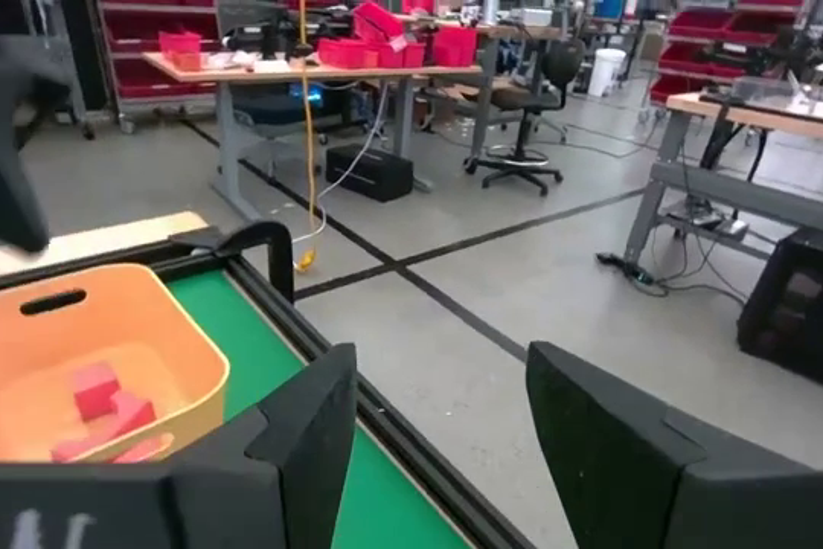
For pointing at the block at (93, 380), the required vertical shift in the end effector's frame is down.
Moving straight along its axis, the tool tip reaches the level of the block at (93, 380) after 0.22 metres.
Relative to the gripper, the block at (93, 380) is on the left.
